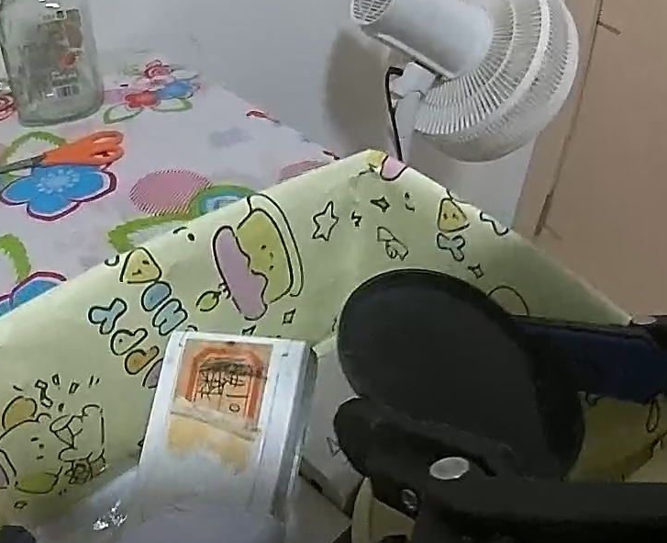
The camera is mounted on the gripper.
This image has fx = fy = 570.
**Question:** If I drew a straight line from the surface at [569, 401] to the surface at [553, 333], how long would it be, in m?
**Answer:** 0.019

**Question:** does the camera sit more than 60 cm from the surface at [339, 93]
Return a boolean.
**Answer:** True

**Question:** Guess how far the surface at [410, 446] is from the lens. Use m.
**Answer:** 0.111

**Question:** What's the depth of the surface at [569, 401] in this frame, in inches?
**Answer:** 5.5

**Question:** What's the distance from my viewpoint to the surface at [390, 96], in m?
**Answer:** 0.687

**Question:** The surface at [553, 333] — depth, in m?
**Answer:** 0.149

